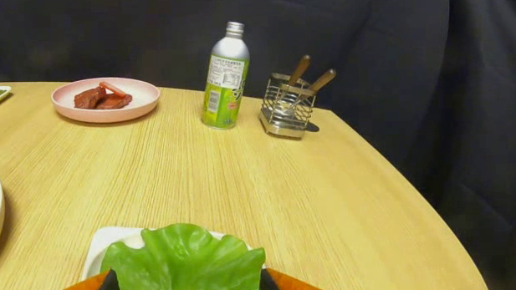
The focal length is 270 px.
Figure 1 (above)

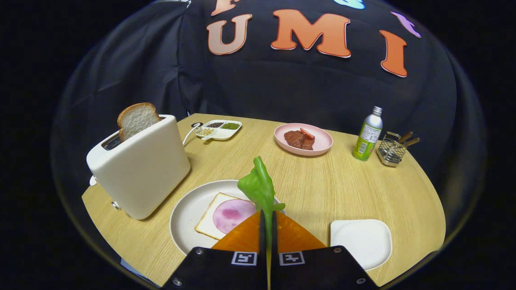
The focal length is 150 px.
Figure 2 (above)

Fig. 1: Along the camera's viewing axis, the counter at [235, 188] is 0.317 meters out.
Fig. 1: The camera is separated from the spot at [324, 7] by 0.642 meters.
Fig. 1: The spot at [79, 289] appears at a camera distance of 0.092 meters.
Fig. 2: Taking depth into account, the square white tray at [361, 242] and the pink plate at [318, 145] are 0.381 meters apart.
